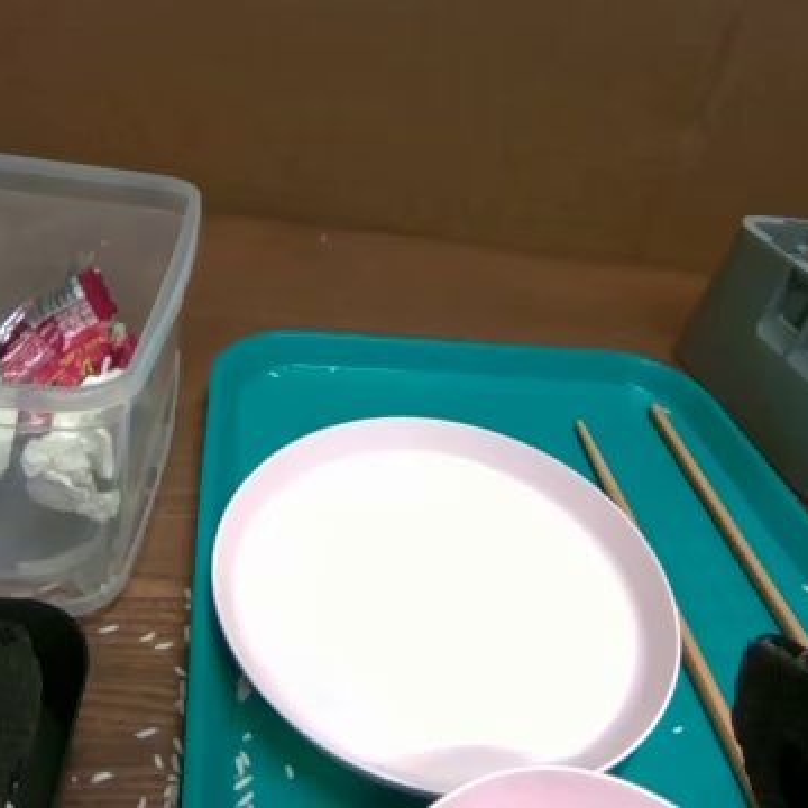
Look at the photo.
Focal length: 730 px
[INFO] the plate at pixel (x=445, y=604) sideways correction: right by 23mm
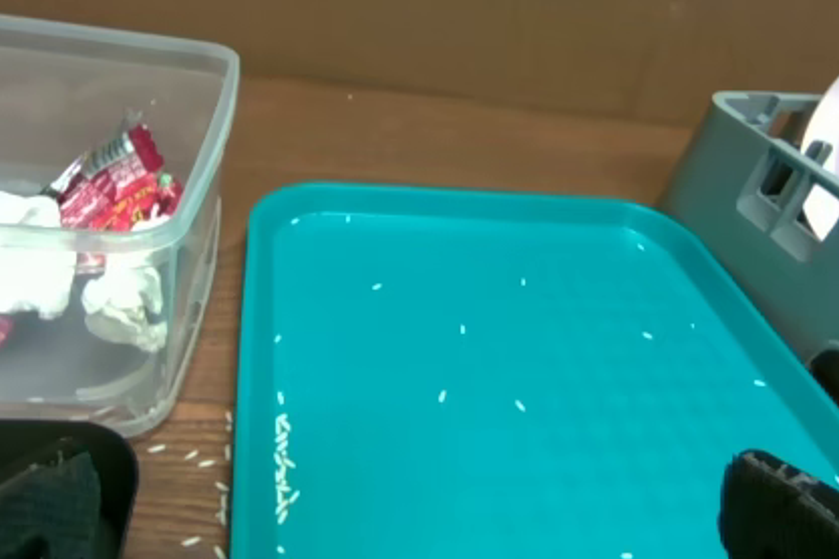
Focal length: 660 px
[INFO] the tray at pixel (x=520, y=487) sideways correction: right by 47mm
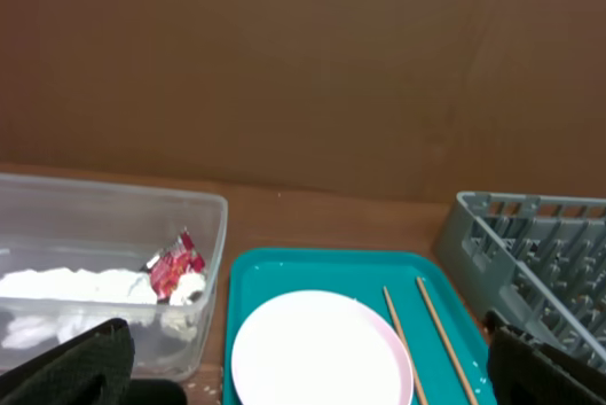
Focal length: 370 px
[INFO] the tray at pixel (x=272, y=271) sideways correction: left by 56mm
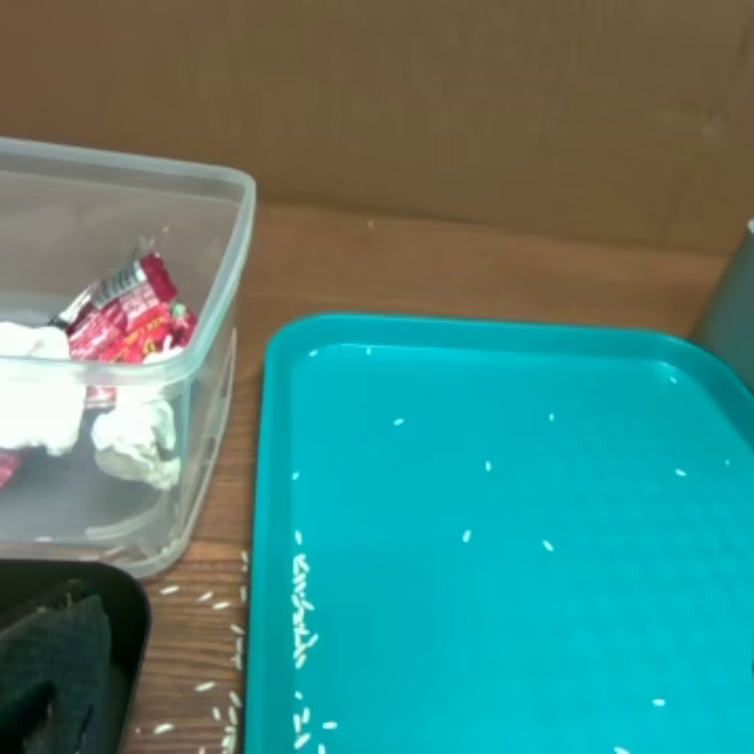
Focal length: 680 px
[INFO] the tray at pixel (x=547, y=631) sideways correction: right by 47mm
